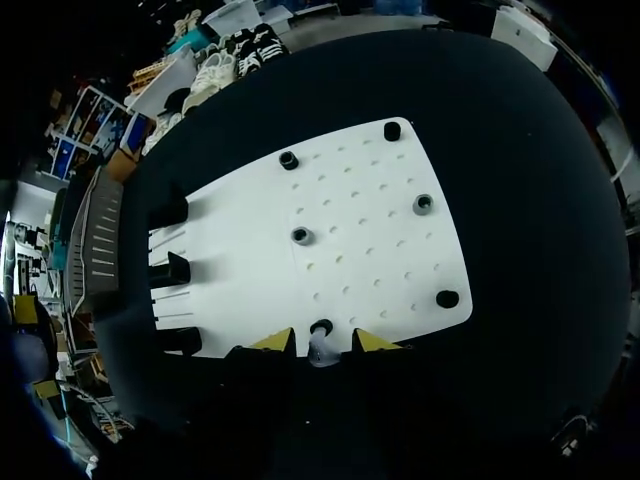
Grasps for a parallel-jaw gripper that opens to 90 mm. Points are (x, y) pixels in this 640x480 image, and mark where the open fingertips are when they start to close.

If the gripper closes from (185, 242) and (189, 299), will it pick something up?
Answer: Yes

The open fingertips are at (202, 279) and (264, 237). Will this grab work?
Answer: No

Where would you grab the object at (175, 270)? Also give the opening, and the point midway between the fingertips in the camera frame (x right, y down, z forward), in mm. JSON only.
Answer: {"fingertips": [[188, 296], [191, 242]], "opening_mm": 46, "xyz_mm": [-116, 16, 155]}

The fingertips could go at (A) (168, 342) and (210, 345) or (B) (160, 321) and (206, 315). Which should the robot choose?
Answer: A

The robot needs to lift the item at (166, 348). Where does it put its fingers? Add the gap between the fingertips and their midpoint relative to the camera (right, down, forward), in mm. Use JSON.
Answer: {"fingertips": [[180, 315], [189, 359]], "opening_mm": 43, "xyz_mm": [-129, 80, 152]}

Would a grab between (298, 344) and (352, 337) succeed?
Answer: Yes

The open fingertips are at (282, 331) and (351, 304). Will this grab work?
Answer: No

